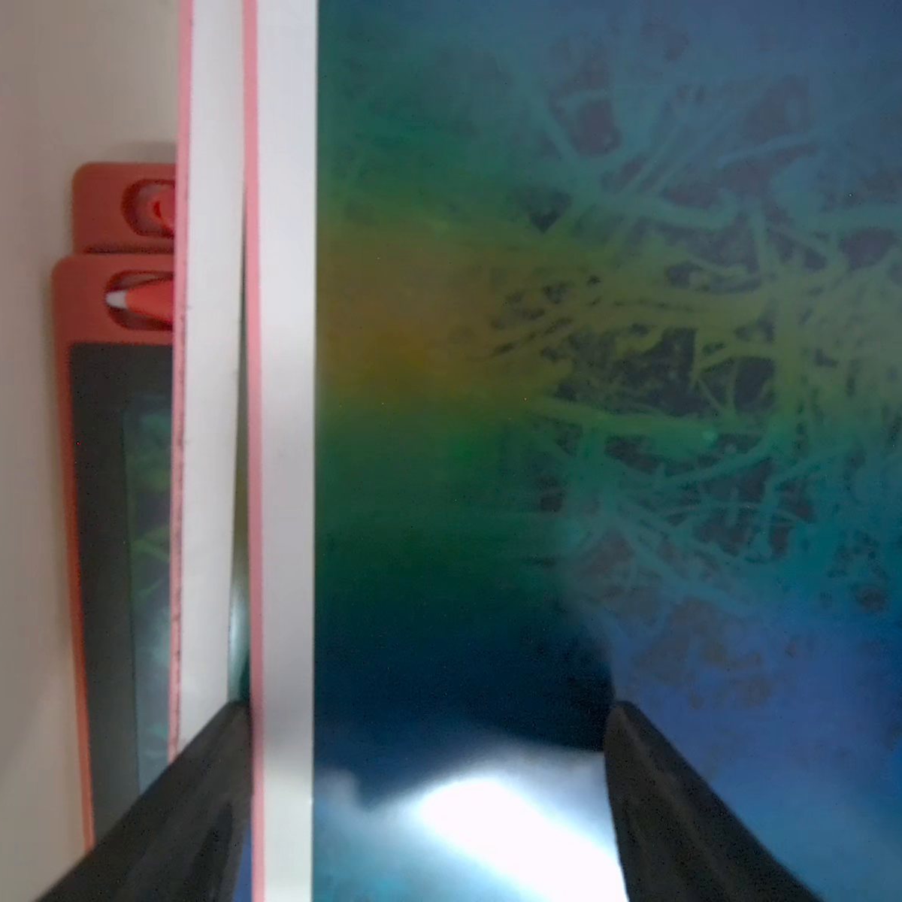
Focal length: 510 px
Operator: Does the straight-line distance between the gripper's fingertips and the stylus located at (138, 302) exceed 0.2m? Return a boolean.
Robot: false
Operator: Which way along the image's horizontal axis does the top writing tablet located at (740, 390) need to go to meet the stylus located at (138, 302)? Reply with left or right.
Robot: left
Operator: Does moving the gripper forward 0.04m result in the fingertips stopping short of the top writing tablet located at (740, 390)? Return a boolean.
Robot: false
